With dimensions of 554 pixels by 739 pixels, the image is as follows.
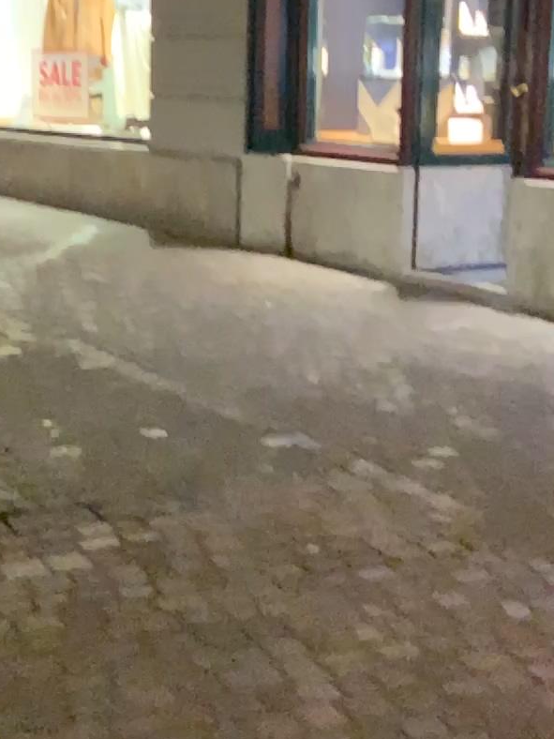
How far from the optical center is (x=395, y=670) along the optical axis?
321cm

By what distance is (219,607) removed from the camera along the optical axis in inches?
138

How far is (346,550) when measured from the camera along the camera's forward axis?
12.9 ft

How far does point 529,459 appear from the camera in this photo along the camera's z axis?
16.1ft

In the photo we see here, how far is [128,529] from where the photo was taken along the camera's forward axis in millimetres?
3994
